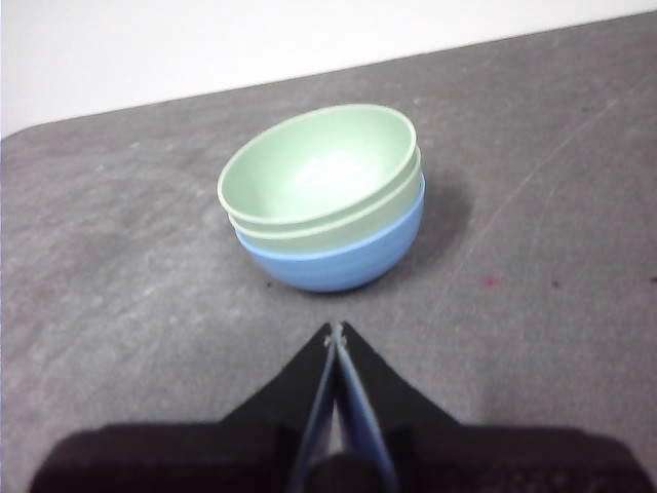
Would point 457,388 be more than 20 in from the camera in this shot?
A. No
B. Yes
A
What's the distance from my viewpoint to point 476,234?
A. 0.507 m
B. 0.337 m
B
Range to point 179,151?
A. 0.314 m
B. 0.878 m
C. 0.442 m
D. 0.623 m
D
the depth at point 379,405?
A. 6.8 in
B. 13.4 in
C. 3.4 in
C
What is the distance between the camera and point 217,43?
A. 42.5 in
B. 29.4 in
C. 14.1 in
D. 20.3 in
B
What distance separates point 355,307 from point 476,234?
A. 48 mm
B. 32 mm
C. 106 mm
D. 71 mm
C
